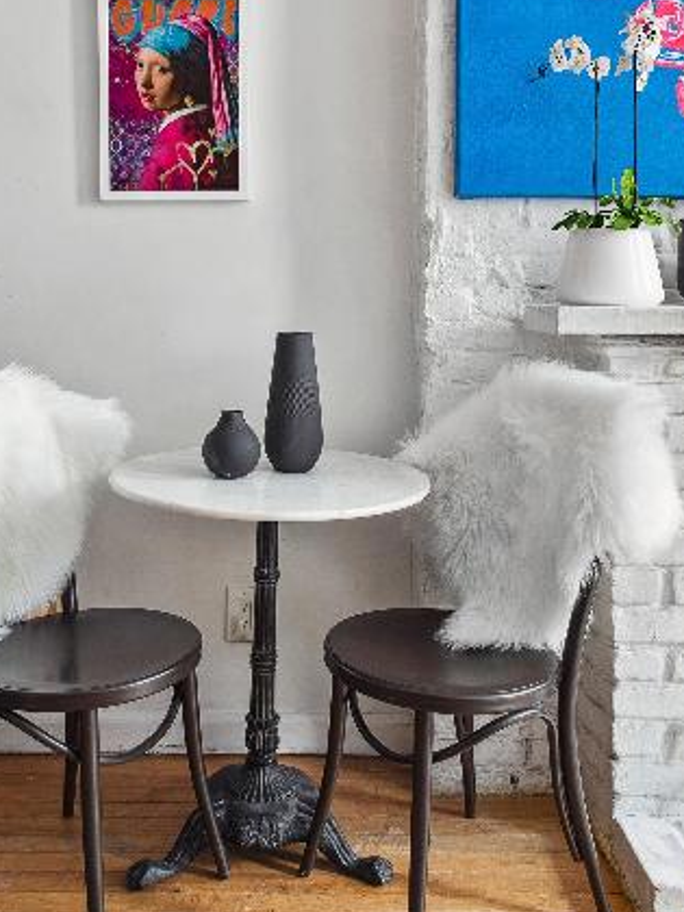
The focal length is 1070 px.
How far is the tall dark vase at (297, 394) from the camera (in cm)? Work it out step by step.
Edge pixels: (294, 331), (293, 475)
Actual size ~ 28.4 cm
Apparent size = sqrt((294 - 293)**2 + (475 - 331)**2) = 144 px
Depth = focal length * actual size / apparent size = 1070 * 28.4 / 144 = 211.0 cm
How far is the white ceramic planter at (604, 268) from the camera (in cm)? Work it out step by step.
Edge pixels: (559, 277), (662, 277)
Actual size ~ 21.5 cm
Apparent size = 662 - 559 = 103 px
Depth = focal length * actual size / apparent size = 1070 * 21.5 / 103 = 223.3 cm
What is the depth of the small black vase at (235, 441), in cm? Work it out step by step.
Edge pixels: (231, 409), (231, 481)
Actual size ~ 13.9 cm
Apparent size = 481 - 409 = 72 px
Depth = focal length * actual size / apparent size = 1070 * 13.9 / 72 = 206.6 cm
